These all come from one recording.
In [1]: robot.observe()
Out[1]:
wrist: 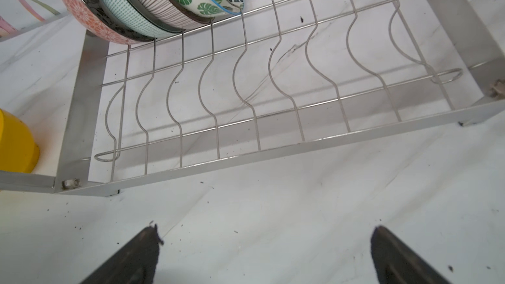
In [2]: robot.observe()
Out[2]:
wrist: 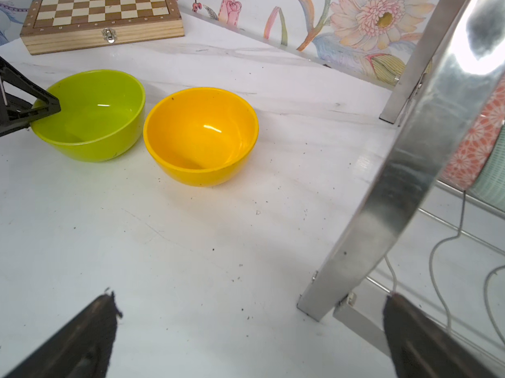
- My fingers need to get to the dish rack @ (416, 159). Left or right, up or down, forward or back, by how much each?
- About 6.9 cm right, 3.7 cm up and 3.3 cm forward.
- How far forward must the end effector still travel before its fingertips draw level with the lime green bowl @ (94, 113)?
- Roughly 26.2 cm ahead of the tips.
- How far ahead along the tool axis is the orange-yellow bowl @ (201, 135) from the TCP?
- 23.0 cm or so.
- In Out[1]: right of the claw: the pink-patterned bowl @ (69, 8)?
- no
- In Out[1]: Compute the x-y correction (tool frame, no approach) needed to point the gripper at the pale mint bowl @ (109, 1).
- 14.4 cm left and 8.5 cm up, then it's aligned.
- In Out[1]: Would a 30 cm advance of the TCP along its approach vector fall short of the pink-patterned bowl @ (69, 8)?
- no
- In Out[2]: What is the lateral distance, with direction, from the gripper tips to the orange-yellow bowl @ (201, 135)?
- It's 4.9 cm left.
